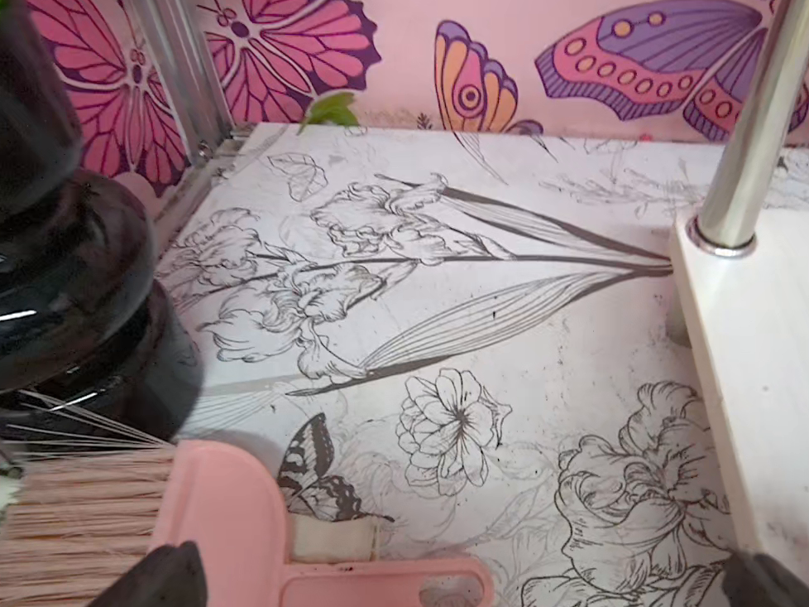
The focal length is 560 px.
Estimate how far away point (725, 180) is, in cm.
23.3
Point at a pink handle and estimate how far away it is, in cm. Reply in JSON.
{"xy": [350, 598], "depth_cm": 20.8}
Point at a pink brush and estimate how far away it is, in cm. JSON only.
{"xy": [272, 598], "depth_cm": 20.6}
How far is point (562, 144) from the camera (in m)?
0.427
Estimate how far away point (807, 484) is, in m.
0.176
